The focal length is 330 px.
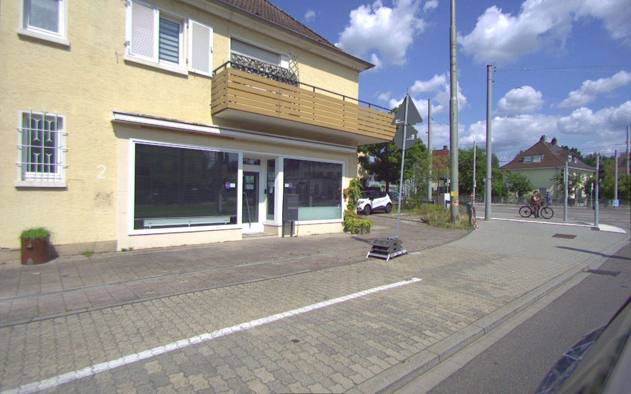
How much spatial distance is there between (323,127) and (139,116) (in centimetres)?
531

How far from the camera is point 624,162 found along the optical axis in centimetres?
5376

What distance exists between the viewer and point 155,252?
747cm

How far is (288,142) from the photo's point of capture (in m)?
10.3

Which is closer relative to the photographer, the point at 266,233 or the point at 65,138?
the point at 65,138

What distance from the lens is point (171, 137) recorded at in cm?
828

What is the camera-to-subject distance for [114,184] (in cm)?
748

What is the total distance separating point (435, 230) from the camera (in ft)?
43.4

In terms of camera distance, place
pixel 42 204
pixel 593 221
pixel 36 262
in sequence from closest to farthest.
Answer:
pixel 36 262, pixel 42 204, pixel 593 221

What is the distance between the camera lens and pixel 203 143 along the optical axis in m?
8.82

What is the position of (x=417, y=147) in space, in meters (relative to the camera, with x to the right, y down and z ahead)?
(8.43, -3.47, 25.81)

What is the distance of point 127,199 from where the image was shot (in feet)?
25.1

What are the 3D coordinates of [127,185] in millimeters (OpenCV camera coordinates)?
(-4315, -176, 7652)

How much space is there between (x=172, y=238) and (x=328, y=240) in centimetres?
435

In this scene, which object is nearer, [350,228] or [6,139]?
[6,139]

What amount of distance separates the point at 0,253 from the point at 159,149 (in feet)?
11.9

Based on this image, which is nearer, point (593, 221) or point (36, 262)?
point (36, 262)

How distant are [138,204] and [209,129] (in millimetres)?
2498

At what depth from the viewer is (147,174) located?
8006mm

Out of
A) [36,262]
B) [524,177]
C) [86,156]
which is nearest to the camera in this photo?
[36,262]

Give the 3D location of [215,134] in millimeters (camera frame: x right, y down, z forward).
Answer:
(-2647, -1579, 9042)

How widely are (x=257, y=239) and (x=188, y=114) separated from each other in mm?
3889

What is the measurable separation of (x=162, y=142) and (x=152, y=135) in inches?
10.1
